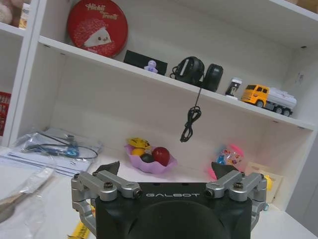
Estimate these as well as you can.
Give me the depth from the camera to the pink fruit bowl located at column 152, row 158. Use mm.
733 millimeters, roughly.

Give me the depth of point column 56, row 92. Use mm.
798 millimeters, roughly.

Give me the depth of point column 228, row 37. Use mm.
852 millimeters, roughly.

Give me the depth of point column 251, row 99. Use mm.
728 millimeters, roughly.

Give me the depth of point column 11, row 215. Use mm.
342 millimeters, roughly.

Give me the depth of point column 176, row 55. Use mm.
841 millimeters, roughly.

